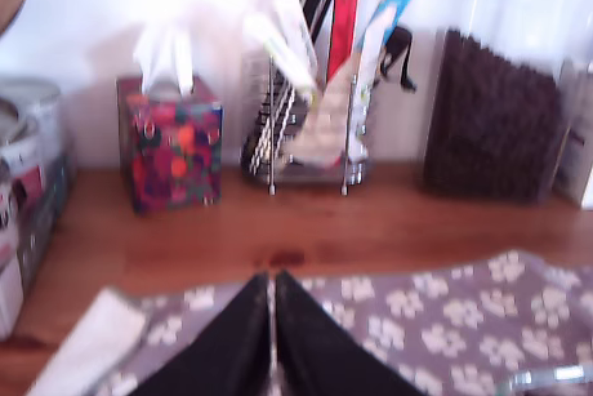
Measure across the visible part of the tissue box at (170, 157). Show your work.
Real size ≈ 13.9 cm
Endpoints: (170, 81), (170, 208)
Apparent size = 208 − 81 = 127 px
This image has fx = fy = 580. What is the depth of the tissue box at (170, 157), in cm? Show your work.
Depth = focal length × real size ÷ apparent size = 580 × 13.9 ÷ 127 = 63.5 cm
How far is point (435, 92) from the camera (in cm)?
66.5
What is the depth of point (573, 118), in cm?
67.6
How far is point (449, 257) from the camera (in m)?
0.571
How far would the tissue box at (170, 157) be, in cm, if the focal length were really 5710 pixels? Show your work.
Depth = focal length × real size ÷ apparent size = 5710 × 13.9 ÷ 127 = 625.0 cm
